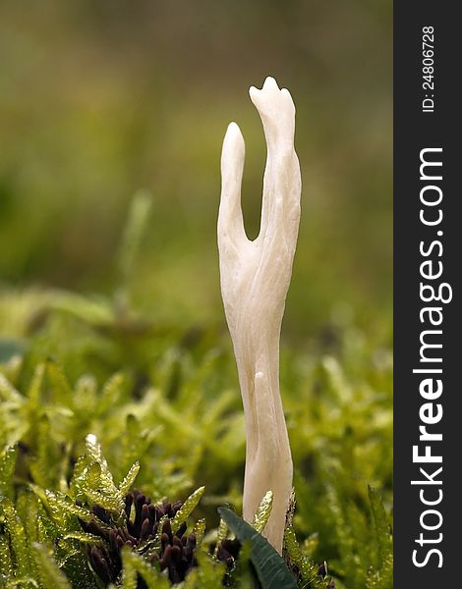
1. From end to end, how long is the white mushroom at 261,297?
about 5.3 centimeters
